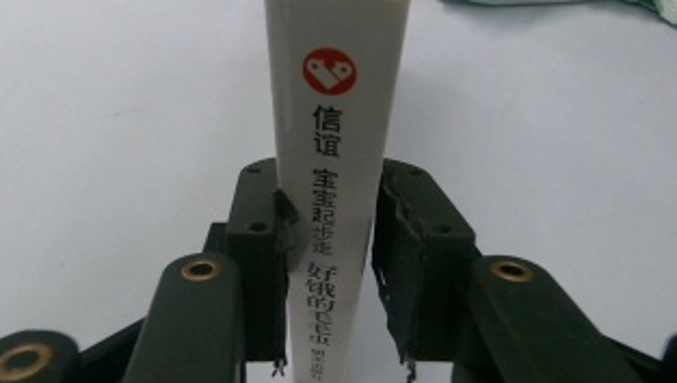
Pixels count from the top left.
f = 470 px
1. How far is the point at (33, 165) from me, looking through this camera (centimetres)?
20 centimetres.
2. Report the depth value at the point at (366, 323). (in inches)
6 inches.
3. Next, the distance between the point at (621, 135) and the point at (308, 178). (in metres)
0.20 metres.
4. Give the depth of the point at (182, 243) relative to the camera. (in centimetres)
18 centimetres.
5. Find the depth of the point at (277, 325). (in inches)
3 inches.
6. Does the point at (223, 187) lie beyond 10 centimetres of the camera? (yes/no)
Yes.
